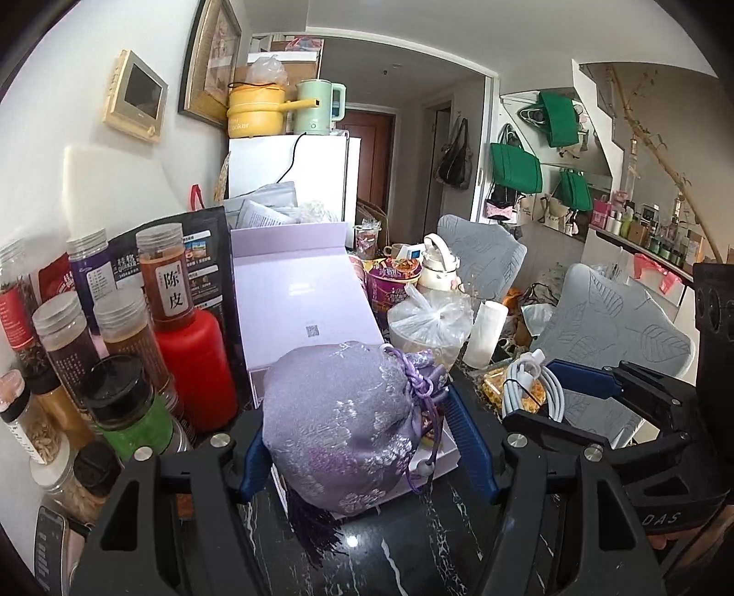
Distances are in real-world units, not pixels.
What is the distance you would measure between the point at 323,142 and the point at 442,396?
3.513ft

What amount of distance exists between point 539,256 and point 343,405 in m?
2.507

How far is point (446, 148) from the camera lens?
83.81 inches

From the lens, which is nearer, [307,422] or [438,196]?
[307,422]

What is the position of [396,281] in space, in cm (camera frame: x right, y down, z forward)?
(6.6, -6.2, 60.1)

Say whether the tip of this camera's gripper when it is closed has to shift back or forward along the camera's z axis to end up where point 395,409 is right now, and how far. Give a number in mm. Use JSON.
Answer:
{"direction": "back", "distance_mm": 44}

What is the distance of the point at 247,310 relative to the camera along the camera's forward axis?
16.69 inches

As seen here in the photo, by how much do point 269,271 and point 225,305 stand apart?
102 mm

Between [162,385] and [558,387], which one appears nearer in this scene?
[558,387]

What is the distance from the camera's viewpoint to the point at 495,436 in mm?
77

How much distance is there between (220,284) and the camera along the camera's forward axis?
1.293 ft

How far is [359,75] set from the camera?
6.414 feet

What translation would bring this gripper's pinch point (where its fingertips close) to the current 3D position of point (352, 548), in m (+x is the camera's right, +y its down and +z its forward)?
(-0.014, 0.217, 0.089)

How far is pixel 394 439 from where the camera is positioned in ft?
0.274

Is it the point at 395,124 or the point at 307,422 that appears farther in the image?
the point at 395,124

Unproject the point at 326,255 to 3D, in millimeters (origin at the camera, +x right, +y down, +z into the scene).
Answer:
(-76, -107, 536)

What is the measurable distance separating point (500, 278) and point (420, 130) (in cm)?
294.8

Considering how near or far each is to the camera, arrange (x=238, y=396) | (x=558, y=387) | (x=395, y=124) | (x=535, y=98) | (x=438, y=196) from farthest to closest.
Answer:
(x=395, y=124)
(x=438, y=196)
(x=535, y=98)
(x=238, y=396)
(x=558, y=387)

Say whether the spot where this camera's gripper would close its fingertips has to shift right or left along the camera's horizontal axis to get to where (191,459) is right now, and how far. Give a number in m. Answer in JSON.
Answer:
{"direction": "left", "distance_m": 0.053}

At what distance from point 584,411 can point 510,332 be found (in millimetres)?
1482

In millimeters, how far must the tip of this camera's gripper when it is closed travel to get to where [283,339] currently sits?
311

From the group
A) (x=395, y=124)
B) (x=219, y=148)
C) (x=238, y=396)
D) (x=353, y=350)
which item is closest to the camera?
(x=353, y=350)

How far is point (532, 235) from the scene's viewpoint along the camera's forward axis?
2068mm

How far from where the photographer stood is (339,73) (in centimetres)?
192.7

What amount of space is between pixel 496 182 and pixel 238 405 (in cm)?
204.2

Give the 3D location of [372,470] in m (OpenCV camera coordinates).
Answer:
(0.002, 0.047, 0.074)

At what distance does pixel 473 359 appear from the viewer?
0.506 metres
